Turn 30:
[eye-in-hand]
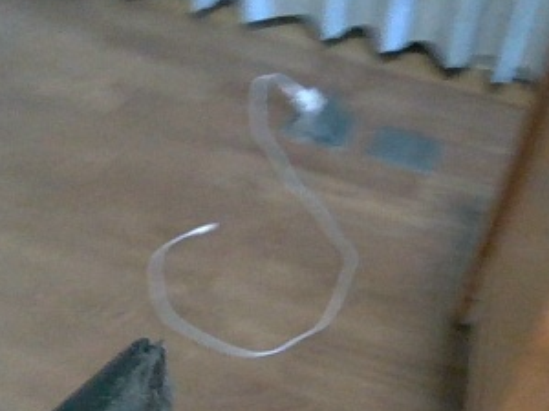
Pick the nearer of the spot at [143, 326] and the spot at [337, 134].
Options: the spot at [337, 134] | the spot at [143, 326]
the spot at [143, 326]
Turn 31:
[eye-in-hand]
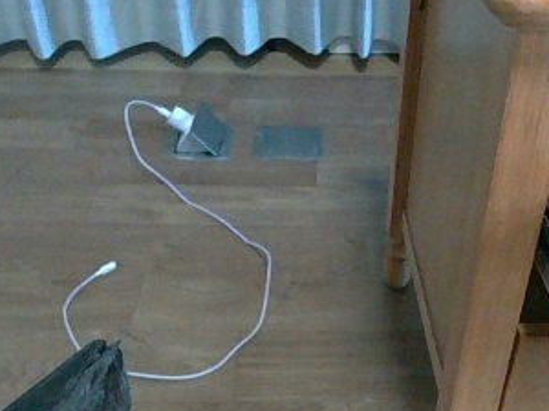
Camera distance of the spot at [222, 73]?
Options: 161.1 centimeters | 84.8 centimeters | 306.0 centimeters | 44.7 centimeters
161.1 centimeters
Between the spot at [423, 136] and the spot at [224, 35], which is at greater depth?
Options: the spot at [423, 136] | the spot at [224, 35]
the spot at [224, 35]
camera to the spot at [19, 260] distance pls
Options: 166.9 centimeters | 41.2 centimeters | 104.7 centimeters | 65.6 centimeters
104.7 centimeters
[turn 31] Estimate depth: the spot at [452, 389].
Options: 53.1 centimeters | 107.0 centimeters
53.1 centimeters
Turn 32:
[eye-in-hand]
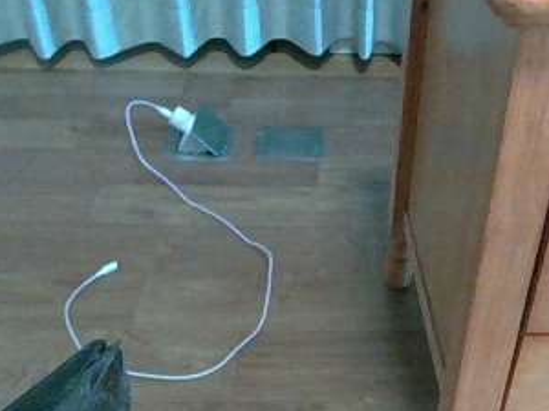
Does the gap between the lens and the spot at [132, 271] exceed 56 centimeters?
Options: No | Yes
Yes
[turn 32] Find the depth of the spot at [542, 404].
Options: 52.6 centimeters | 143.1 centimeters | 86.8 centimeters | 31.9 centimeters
52.6 centimeters
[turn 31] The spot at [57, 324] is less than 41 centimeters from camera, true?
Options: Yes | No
No
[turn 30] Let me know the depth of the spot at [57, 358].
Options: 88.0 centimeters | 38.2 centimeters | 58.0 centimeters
88.0 centimeters
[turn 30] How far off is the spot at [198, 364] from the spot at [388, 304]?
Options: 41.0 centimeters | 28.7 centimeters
28.7 centimeters
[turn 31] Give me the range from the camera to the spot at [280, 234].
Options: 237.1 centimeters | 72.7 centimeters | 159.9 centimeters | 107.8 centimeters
107.8 centimeters
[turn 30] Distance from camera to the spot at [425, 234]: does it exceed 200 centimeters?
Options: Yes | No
No
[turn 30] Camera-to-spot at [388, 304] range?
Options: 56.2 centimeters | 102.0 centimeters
102.0 centimeters
